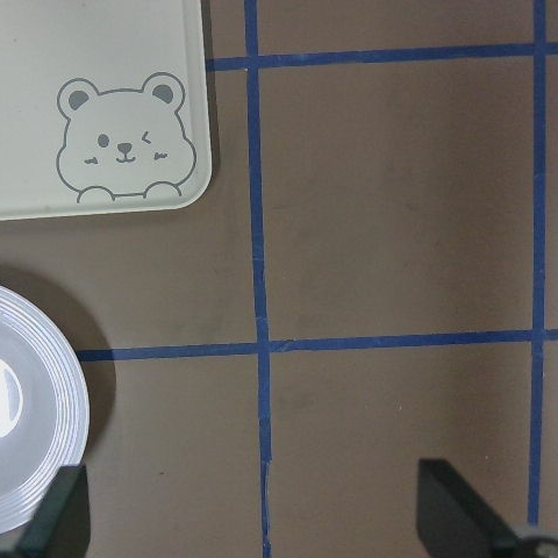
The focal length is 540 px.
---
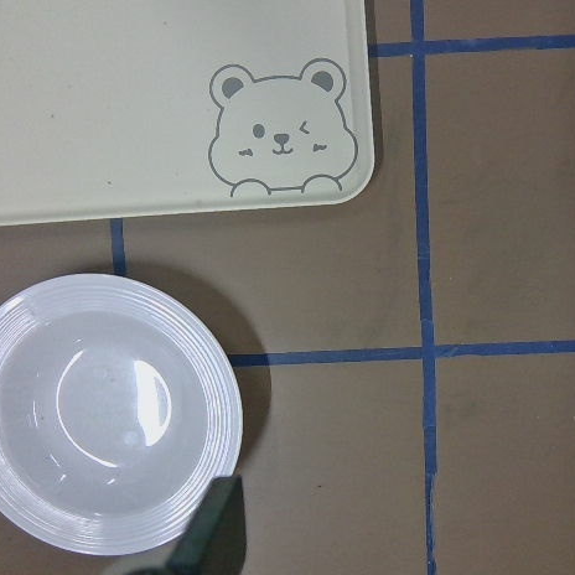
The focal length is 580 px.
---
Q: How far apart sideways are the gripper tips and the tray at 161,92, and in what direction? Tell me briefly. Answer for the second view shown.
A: Just about 17.6 cm to the left.
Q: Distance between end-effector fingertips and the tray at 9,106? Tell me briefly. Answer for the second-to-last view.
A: 39.2 cm from the fingertips.
